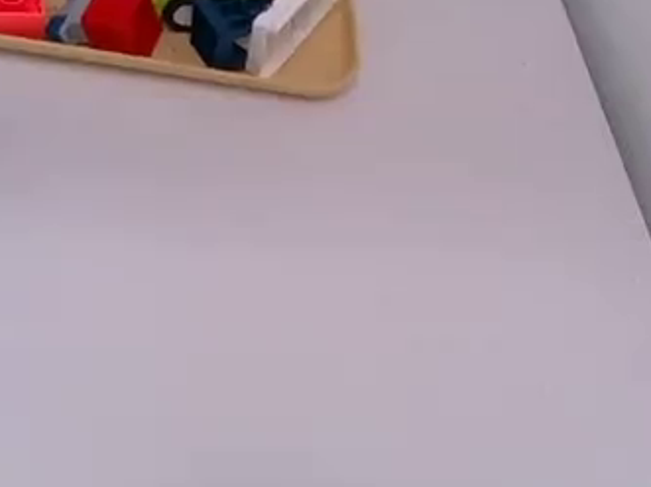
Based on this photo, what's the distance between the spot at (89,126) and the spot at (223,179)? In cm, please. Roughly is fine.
roughly 7cm
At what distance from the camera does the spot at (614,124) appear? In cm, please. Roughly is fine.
About 55cm.
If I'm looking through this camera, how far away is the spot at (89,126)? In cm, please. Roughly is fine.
The spot at (89,126) sits about 39cm away.
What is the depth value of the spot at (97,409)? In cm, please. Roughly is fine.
The depth is 33cm.
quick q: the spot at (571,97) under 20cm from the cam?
Nope
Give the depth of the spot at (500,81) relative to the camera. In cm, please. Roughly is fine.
The camera is 51cm from the spot at (500,81).
